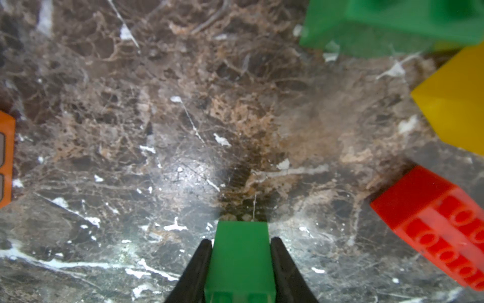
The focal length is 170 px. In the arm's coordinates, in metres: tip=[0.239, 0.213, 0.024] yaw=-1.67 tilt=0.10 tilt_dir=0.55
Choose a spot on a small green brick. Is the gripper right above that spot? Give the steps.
Small green brick: pixel (240, 262)
Spot straight below the gripper: (242, 247)
Error right in the image ≈ 0.000 m
Error up in the image ≈ 0.003 m
Image right, in the arm's axes = (cos(yaw), sin(yaw)) = (cos(-1.67), sin(-1.67)) = (-0.099, -0.995)
Image up, in the arm's axes = (-sin(yaw), cos(yaw)) = (0.995, -0.099)
Move = error right × image right + error up × image up = 0.000 × (-0.099, -0.995) + 0.003 × (0.995, -0.099) = (0.003, 0.000) m
Goal = tip + move = (0.239, 0.213) + (0.003, 0.000) = (0.242, 0.213) m
Distance to move = √(0.003² + 0.000²) = 0.003 m
Lined up (within 0.02 m)? 0.003 < 0.02, so yes
